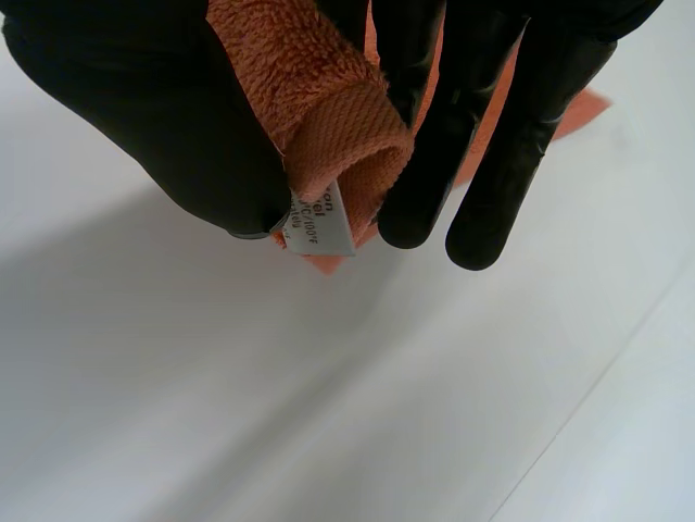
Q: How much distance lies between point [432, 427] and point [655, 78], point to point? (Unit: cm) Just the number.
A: 36.6
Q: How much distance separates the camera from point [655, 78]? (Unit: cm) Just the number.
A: 37.1
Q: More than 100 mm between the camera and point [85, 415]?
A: yes
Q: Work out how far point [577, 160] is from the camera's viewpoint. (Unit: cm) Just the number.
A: 30.1
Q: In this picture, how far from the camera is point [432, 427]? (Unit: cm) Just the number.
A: 21.8
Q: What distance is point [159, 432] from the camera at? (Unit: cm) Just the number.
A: 17.5
